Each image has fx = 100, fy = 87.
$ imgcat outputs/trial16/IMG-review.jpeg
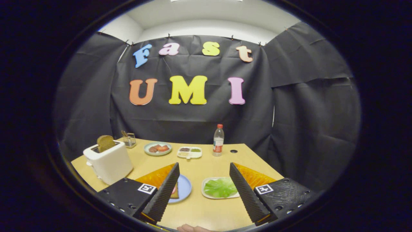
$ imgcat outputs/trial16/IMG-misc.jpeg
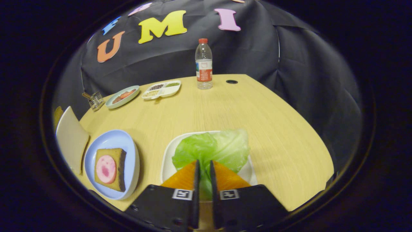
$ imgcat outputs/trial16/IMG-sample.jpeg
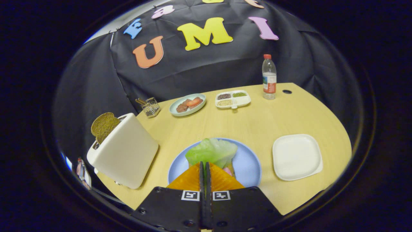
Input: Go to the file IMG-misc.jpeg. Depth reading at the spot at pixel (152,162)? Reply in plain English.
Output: 15.8cm or so.
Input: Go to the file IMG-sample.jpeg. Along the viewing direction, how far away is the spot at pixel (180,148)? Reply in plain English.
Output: 30.8cm from the camera.
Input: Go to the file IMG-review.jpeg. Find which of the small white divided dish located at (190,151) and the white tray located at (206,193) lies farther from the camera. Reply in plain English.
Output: The small white divided dish, I'd say.
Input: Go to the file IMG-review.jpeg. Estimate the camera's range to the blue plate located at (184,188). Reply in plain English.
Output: About 28.4cm.
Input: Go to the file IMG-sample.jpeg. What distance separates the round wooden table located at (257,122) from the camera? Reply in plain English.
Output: Approximately 32.6cm.
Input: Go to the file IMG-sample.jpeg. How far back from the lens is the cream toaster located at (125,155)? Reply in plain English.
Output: Around 17.8cm.
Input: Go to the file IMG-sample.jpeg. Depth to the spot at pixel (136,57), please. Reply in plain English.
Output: Its depth is about 59.6cm.
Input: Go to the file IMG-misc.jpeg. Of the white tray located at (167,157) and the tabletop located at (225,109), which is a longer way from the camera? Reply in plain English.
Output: Probably the tabletop.
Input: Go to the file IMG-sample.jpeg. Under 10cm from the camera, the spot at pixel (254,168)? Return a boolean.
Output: false
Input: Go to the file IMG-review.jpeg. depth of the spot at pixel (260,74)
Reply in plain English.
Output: That's 93.0cm.
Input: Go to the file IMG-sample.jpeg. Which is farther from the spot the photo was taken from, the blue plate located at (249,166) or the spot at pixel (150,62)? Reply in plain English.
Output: I'd go with the spot at pixel (150,62).
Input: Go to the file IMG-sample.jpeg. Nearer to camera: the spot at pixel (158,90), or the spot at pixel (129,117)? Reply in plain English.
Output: The spot at pixel (129,117).
